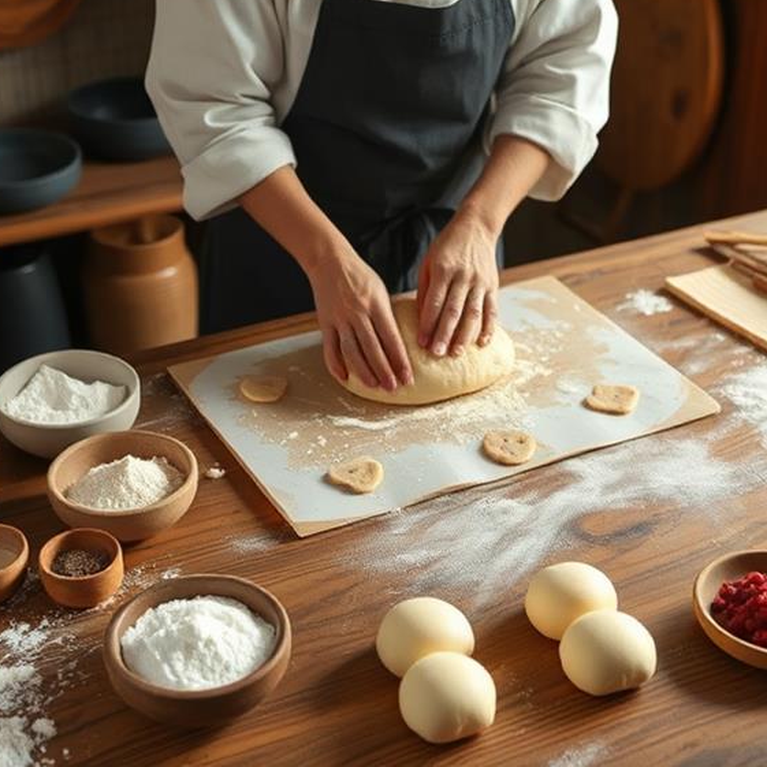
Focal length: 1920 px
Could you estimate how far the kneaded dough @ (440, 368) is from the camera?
183.1 cm
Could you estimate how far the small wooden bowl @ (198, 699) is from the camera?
141.8 cm
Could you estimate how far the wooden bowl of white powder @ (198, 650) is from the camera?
145.8 cm
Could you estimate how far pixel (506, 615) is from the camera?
156.1 cm
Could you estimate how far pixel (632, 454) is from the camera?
176.7 cm
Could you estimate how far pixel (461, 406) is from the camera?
184.1 cm
